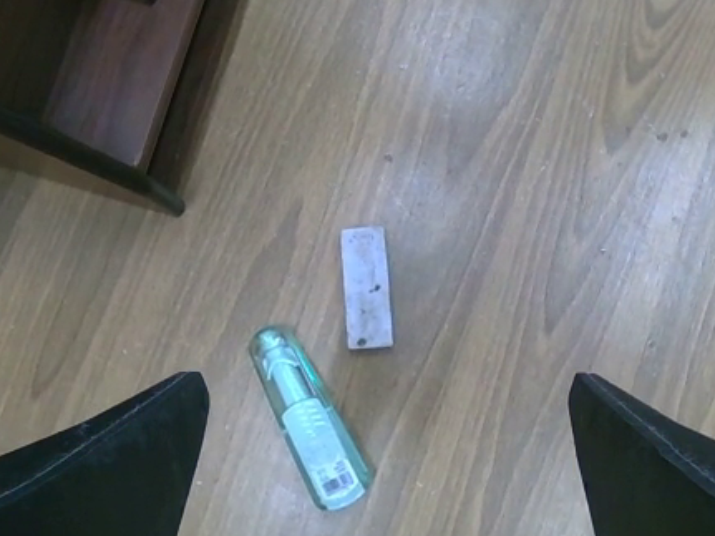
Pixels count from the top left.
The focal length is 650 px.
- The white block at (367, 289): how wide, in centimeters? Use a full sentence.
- The true width of the white block at (367, 289) is 2.0 cm.
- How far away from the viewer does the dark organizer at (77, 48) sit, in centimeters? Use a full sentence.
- From the lens, the dark organizer at (77, 48) is about 26.3 cm away.
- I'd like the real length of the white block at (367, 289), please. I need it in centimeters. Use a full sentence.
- At its longest, the white block at (367, 289) measures roughly 5.4 cm.
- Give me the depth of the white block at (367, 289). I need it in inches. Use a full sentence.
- Relative to the camera, the white block at (367, 289) sits at a depth of 11.5 in.
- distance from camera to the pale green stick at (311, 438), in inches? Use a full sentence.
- The camera sees the pale green stick at (311, 438) at a depth of 11.2 in.
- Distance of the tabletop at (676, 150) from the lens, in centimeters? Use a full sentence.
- Relative to the camera, the tabletop at (676, 150) sits at a depth of 30.8 cm.
